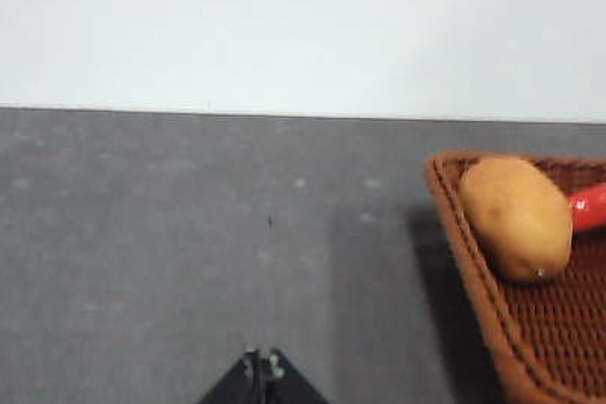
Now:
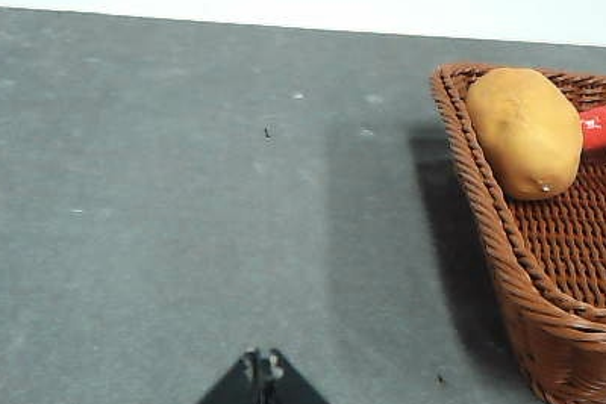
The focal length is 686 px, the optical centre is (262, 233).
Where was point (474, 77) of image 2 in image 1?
[466, 166]
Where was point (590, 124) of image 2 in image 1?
[579, 207]
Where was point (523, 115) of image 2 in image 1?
[513, 203]
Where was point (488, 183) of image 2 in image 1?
[481, 272]
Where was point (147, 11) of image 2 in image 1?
[155, 106]
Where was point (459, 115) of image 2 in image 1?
[452, 205]
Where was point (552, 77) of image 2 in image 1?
[540, 163]
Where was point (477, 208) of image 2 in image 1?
[470, 297]
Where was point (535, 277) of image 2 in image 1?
[529, 367]
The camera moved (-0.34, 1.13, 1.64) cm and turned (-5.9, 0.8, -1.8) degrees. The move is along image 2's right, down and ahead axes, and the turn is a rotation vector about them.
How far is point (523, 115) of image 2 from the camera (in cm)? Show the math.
Same point in image 1: (513, 203)
Lens distortion: small
Corrected for the turn = (513, 203) rotated by (5.9, -0.8, 1.8) degrees = (506, 140)
Shift in y = 140 − 115 = 25 px
Pixels from centre = 140 − 233 = -93 px
Depth = (focal length × move down − pixels from centre × move ahead) ÷ shift = (686 × 1.13 − (-93) × 1.64) ÷ 25 = (775.18 − (-152.52)) ÷ 25 = 927.7 ÷ 25 = 37.1 cm
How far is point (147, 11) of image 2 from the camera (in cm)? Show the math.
Same point in image 1: (155, 106)
Lens distortion: small
Corrected for the turn = (155, 106) rotated by (5.9, -0.8, 1.8) degrees = (148, 27)
Shift in y = 27 − 11 = 16 px
Pixels from centre = 27 − 233 = -206 px
Depth = (focal length × move down − pixels from centre × move ahead) ÷ shift = (686 × 1.13 − (-206) × 1.64) ÷ 16 = (775.18 − (-337.84)) ÷ 16 = 1113.02 ÷ 16 = 69.6 cm
